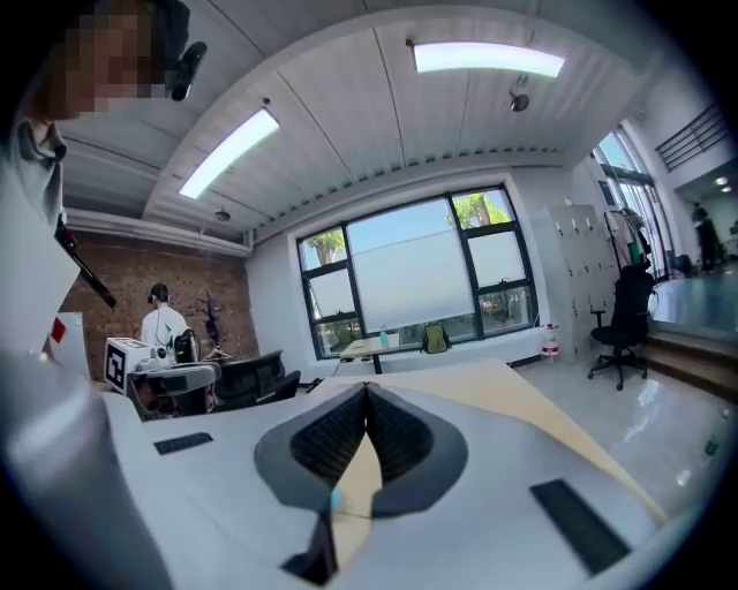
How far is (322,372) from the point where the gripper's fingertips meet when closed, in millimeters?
2809

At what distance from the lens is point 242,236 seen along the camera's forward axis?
2.78 m

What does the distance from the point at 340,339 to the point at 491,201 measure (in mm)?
3282

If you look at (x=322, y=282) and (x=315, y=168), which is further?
(x=322, y=282)

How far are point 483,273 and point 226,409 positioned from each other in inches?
113.38

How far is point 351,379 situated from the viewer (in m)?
0.99

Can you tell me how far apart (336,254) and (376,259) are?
698mm

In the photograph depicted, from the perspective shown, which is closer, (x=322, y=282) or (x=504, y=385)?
(x=504, y=385)

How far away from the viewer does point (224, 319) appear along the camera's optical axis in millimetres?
2359

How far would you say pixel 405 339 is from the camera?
2.54 meters

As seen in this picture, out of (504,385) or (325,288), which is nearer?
(504,385)

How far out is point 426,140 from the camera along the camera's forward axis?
1.56m

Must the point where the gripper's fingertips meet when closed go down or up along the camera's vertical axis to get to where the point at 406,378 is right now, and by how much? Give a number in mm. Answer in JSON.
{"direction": "down", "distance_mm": 364}

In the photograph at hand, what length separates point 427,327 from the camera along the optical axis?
222.8 cm

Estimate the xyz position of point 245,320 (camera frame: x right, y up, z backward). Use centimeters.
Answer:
(-218.1, -40.2, -273.6)

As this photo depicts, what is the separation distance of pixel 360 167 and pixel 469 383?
248.3 cm

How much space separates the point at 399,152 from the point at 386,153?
0.16 m

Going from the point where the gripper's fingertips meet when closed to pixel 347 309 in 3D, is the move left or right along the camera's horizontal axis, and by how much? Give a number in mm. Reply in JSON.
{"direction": "left", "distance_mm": 310}

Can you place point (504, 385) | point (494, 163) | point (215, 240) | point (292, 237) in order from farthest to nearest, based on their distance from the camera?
1. point (292, 237)
2. point (215, 240)
3. point (494, 163)
4. point (504, 385)

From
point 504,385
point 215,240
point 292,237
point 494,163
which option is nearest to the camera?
point 504,385

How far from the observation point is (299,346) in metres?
2.69

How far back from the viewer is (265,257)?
111.49 inches

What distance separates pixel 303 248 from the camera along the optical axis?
2.97 m

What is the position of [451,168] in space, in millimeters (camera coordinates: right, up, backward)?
(1124, 1738, -1894)

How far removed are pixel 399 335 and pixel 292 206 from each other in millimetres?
2615

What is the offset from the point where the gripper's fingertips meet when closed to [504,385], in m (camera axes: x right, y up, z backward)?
(0.545, -0.290, -0.435)

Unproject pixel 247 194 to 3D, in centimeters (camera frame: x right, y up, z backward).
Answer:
(-158.9, 138.2, -184.4)
